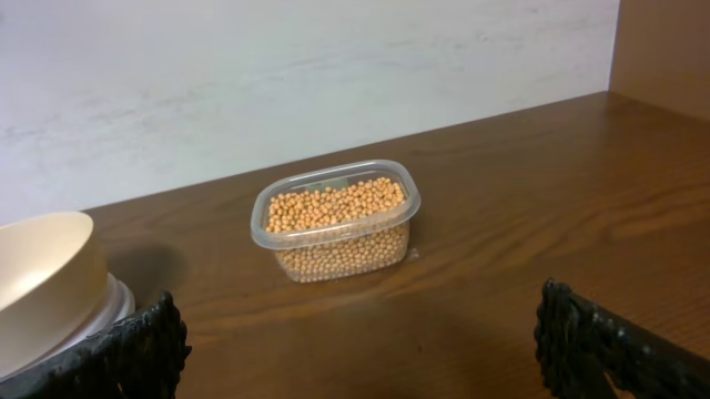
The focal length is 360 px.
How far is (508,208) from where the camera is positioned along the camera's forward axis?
40.4cm

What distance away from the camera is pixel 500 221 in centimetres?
38.7

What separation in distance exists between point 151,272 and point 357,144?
367mm

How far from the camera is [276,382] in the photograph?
27.1 centimetres

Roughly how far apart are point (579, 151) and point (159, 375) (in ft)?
1.794

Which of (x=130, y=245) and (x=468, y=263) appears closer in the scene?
(x=468, y=263)

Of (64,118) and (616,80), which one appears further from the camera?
(616,80)

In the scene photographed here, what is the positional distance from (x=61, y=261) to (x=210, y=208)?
19.7 cm

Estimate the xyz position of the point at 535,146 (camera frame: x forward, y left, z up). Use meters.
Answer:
(0.517, -0.265, 0.073)

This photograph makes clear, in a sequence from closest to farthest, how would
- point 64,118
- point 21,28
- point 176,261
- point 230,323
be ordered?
1. point 230,323
2. point 176,261
3. point 21,28
4. point 64,118

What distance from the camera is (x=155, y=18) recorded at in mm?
486

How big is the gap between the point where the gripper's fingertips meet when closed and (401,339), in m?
0.208

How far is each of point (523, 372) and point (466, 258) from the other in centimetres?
12.1

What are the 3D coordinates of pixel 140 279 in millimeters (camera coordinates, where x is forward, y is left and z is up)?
(412, 243, -95)

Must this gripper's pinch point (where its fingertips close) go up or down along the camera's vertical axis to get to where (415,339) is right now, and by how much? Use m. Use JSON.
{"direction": "down", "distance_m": 0.077}

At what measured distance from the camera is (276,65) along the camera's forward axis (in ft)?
1.780

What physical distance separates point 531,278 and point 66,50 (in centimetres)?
63.2

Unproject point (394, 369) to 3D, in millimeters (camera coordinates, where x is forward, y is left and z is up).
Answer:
(263, -31, -126)

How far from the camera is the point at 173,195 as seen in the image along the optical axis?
59.0 centimetres

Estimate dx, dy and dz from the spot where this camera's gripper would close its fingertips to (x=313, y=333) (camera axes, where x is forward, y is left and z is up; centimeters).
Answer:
(21.0, 3.2, -8.0)

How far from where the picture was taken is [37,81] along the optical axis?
495mm

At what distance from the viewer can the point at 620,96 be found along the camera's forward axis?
2.040 ft

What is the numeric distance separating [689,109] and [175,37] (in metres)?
0.756

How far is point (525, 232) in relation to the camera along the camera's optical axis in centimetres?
36.6

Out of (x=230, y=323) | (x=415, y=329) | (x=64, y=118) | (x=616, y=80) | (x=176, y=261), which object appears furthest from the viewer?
(x=616, y=80)

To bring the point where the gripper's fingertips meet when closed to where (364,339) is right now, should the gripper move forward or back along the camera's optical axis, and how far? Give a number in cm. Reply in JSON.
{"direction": "forward", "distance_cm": 19.6}

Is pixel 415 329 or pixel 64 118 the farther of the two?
pixel 64 118
